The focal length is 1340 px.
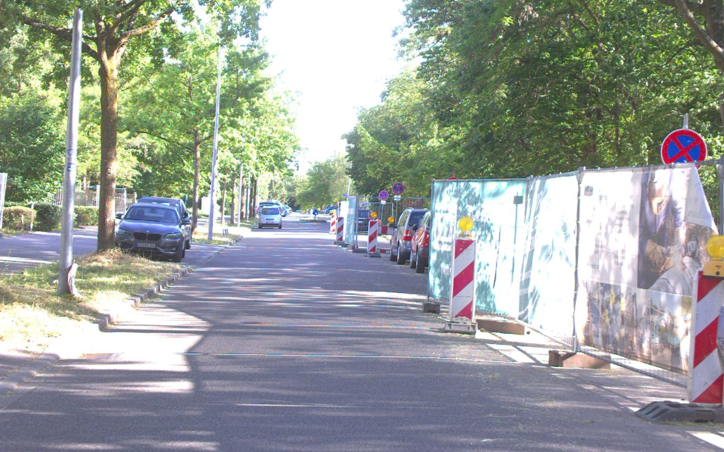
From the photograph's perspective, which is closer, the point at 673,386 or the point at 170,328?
the point at 673,386

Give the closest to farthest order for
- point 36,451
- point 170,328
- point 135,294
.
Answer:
point 36,451 → point 170,328 → point 135,294

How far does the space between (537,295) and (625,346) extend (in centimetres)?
311

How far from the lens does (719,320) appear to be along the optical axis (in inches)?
400

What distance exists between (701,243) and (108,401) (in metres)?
4.82

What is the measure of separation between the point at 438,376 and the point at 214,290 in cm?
1204

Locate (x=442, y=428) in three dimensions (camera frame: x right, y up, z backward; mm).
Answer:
(571, -1422, -9472)

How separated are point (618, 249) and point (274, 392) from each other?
3.70 metres

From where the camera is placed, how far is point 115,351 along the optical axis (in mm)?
14095

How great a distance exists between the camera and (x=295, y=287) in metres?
25.3

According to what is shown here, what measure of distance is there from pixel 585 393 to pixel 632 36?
1885 cm

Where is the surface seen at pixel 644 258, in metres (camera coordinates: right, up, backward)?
(2.53, -0.29, -12.01)

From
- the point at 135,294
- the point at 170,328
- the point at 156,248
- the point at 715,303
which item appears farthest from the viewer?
the point at 156,248

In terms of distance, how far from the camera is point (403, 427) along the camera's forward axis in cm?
937

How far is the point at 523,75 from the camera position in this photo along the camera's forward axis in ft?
111

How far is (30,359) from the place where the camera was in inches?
498

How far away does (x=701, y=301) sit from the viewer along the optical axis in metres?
10.7

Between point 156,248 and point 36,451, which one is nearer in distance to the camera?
point 36,451

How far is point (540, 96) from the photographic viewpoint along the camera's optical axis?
34.1m

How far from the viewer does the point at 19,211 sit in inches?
1789

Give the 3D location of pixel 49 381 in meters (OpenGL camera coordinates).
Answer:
(-2.70, -1.33, -11.54)

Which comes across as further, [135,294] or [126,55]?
[126,55]

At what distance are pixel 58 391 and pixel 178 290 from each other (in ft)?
42.3
